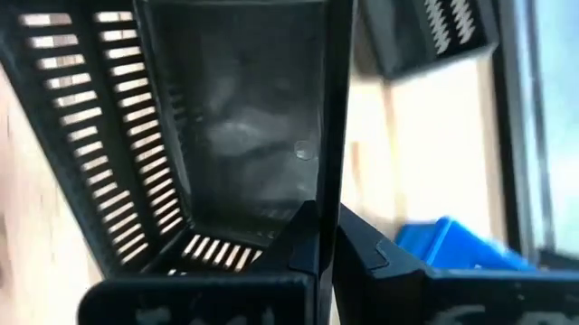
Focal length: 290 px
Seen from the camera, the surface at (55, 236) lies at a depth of 21.7 cm.
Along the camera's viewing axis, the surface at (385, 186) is 29.7 cm out.
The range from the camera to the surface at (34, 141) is 21.2 cm.
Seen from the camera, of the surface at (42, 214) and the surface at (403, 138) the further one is the surface at (403, 138).
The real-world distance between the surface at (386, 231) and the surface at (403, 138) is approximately 9.7 cm.
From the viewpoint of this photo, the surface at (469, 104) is 32.6 cm away.
